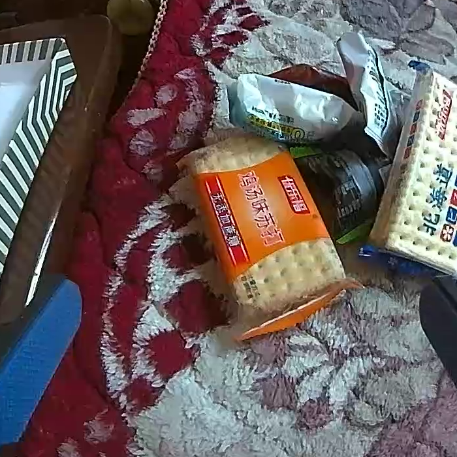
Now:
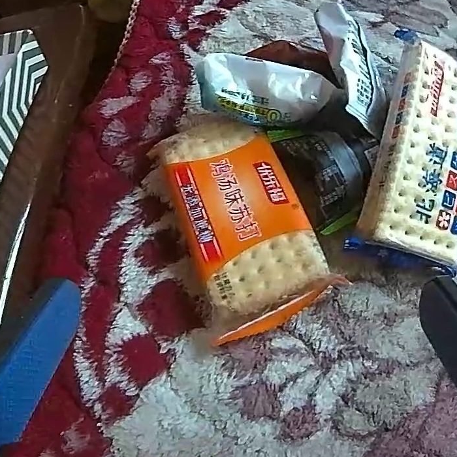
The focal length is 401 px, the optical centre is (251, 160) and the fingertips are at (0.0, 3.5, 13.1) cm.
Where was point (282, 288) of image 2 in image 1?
[303, 290]
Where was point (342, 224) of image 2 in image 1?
[356, 234]
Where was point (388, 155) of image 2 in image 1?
[400, 173]
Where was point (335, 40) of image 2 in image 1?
[356, 67]
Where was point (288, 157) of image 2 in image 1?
[309, 172]
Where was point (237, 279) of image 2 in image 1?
[262, 280]
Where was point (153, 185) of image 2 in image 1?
[181, 193]
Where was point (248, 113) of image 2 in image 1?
[274, 130]
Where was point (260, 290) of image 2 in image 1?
[283, 291]
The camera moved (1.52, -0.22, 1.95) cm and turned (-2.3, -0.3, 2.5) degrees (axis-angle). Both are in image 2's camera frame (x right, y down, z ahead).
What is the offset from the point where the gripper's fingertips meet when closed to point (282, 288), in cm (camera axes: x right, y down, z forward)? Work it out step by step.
In image 1: (303, 290)
Lens distortion: small
Corrected for the turn = (303, 290) rotated by (2.3, 0.3, -2.5) degrees = (310, 270)
Disparity in x = 310 - 282 = 28 px
Pixels from centre = 310 - 251 = 59 px
Depth = (focal length * move right - pixels from centre * move ahead) / disparity = (401 * 1.52 - 59 * 1.95) / 28 = (609.52 - 115.05) / 28 = 494.47 / 28 = 17.7 cm
Right of the camera ≈ 1.4 cm
Down from the camera ≈ 5.9 cm
From the fingertips = (right, down, depth) - fingertips = (1.4, 5.9, 17.7) - (0.0, 3.5, 13.1) = (1.4, 2.4, 4.6) cm
Would closing now pinch that exact spot? no
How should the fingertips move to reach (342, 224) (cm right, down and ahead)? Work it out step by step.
In image 1: (356, 234)
Lens distortion: too large to triangulate
Estimated depth ≈ 19.7 cm
Right of the camera = (x - centre x) * depth / focal length = (342 - 251) * 19.7 / 401 = 4.5 cm
Down from the camera = (y - centre y) * depth / focal length = (224 - 160) * 19.7 / 401 = 3.1 cm
From the fingertips = (right, down, depth) - fingertips = (4.5, 3.1, 19.7) - (0.0, 3.5, 13.1) = (4.5, -0.4, 6.6) cm
Would closing now pinch that exact spot? no
